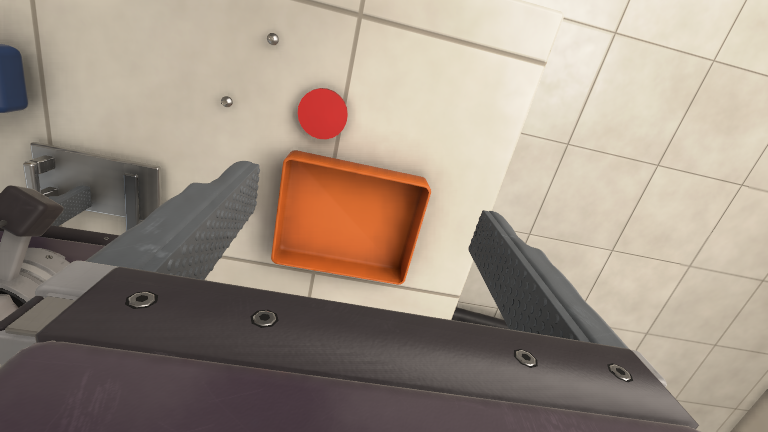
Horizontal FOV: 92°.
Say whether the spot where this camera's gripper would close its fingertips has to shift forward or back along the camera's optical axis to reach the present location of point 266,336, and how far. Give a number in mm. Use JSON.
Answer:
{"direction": "back", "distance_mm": 123}

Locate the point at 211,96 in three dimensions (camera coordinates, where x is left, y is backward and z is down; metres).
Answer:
(0.180, -0.385, -0.125)

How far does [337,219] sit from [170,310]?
1.254ft

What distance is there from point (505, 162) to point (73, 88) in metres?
0.465

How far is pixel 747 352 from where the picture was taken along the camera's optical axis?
1.641m

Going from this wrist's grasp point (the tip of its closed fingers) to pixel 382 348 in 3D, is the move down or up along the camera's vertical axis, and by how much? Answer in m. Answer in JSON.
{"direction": "down", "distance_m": 0.027}

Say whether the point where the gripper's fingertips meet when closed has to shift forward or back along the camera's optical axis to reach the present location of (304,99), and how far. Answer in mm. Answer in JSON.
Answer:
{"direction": "forward", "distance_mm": 195}

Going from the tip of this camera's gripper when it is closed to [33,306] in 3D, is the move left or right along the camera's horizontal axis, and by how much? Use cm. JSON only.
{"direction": "left", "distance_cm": 6.0}

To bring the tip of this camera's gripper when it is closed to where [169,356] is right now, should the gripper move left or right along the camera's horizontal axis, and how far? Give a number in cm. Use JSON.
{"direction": "left", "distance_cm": 2.5}

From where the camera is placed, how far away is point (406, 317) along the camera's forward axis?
0.076 m

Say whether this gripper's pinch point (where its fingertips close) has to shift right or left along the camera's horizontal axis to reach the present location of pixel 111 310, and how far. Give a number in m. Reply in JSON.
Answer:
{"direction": "left", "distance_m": 0.037}

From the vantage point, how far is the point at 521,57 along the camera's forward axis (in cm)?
38.3

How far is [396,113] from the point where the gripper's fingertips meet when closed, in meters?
0.241

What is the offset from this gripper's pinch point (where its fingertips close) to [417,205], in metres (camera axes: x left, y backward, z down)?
(-0.047, -0.254, -0.009)

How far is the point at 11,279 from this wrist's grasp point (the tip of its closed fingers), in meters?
0.239

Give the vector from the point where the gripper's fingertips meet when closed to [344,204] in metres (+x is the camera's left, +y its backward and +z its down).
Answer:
(0.040, -0.251, -0.010)

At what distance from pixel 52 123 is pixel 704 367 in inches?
92.09

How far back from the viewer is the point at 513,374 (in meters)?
0.068

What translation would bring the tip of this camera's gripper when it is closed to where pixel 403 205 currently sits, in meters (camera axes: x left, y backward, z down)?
(-0.030, -0.255, -0.009)

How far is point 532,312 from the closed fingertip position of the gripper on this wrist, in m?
0.090
